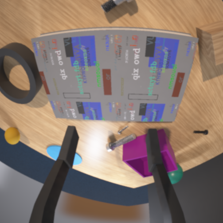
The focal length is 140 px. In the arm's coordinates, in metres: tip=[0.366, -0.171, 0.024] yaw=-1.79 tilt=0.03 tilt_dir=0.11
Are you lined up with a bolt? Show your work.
Bolt: pixel (121, 130)
Going straight down, the gripper lands at: (115, 96)
Offset right in the image: about 0.010 m
Offset up in the image: about -0.090 m
Image right, in the arm's axes = (cos(yaw), sin(yaw)) = (cos(-1.79), sin(-1.79)) = (-0.217, -0.976)
Image up, in the arm's axes = (-sin(yaw), cos(yaw)) = (0.976, -0.217)
Move = offset right * image right + offset up * image up = 0.010 * (-0.217, -0.976) + (-0.090) * (0.976, -0.217) = (-0.090, 0.010) m
New position = tip + move = (0.366, -0.171) + (-0.090, 0.010) = (0.276, -0.161) m
Distance to move = sqrt((-0.090)^2 + 0.010^2) = 0.091 m
Lined up (within 0.02 m)? 0.091 >= 0.02, so no
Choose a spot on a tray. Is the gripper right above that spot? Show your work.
Tray: pixel (140, 151)
Going straight down, the gripper lands at: (115, 96)
Offset right in the image: about 0.044 m
Offset up in the image: about -0.111 m
Image right, in the arm's axes = (cos(yaw), sin(yaw)) = (cos(-1.79), sin(-1.79)) = (-0.217, -0.976)
Image up, in the arm's axes = (-sin(yaw), cos(yaw)) = (0.976, -0.217)
Move = offset right * image right + offset up * image up = 0.044 * (-0.217, -0.976) + (-0.111) * (0.976, -0.217) = (-0.118, -0.019) m
New position = tip + move = (0.366, -0.171) + (-0.118, -0.019) = (0.248, -0.190) m
Distance to move = sqrt((-0.118)^2 + (-0.019)^2) = 0.120 m
Lined up (within 0.02 m)? 0.120 >= 0.02, so no
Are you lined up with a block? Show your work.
Block: pixel (219, 42)
Going straight down, the gripper lands at: (115, 96)
Offset right in the image: about 0.106 m
Offset up in the image: about 0.089 m
Image right, in the arm's axes = (cos(yaw), sin(yaw)) = (cos(-1.79), sin(-1.79)) = (-0.217, -0.976)
Image up, in the arm's axes = (-sin(yaw), cos(yaw)) = (0.976, -0.217)
Move = offset right * image right + offset up * image up = 0.106 * (-0.217, -0.976) + 0.089 * (0.976, -0.217) = (0.064, -0.123) m
New position = tip + move = (0.366, -0.171) + (0.064, -0.123) = (0.430, -0.294) m
Distance to move = sqrt(0.064^2 + (-0.123)^2) = 0.139 m
Lined up (within 0.02 m)? 0.139 >= 0.02, so no
